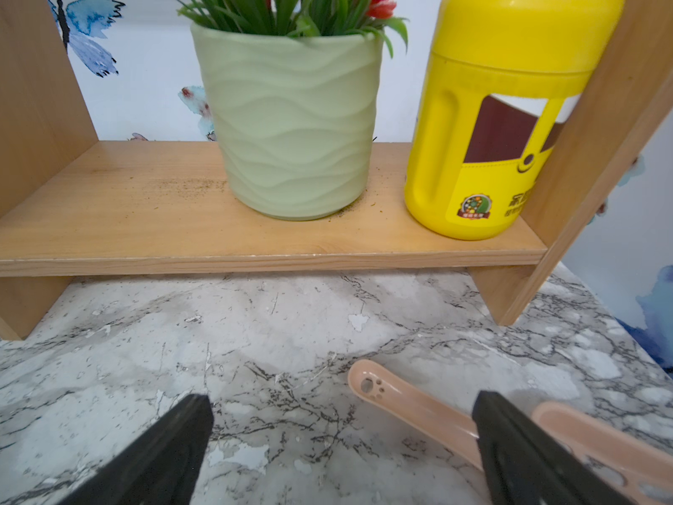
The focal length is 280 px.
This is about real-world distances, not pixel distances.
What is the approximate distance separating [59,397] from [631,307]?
1.476ft

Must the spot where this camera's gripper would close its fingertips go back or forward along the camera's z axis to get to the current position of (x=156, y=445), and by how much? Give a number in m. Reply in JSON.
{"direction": "back", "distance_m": 0.026}

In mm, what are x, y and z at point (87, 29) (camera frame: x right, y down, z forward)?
(-314, -262, 351)

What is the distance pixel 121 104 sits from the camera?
402 mm

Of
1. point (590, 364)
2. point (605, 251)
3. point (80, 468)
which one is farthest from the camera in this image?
point (605, 251)

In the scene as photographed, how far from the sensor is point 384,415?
0.17m

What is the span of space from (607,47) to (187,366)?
284 mm

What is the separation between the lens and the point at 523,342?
0.21 meters

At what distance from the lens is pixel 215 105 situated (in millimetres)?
151

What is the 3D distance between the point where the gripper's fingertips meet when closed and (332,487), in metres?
0.08

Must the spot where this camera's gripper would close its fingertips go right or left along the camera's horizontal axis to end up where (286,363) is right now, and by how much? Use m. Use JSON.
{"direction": "left", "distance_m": 0.038}

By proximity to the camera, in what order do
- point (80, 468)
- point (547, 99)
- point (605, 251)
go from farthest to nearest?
point (605, 251) > point (80, 468) > point (547, 99)

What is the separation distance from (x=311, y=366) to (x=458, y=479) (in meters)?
0.10

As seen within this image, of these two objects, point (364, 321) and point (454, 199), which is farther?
point (364, 321)

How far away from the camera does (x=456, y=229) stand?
16.9 cm

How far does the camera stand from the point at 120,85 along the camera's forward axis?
38.9 centimetres

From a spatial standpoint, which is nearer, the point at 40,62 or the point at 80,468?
the point at 80,468

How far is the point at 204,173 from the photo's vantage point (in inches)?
8.77

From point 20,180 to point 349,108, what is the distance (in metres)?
0.22

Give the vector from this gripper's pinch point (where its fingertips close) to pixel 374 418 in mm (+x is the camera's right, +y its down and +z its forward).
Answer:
(19, 42, 75)

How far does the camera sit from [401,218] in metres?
0.19

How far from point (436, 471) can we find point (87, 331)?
242 millimetres

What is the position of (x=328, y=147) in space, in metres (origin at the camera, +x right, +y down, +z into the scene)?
(-0.004, -0.054, 0.154)

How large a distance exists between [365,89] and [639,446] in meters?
0.22

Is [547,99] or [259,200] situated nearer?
[547,99]

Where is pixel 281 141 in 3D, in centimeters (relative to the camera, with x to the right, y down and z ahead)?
(-2.9, -5.5, 14.9)

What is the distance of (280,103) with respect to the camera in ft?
0.45
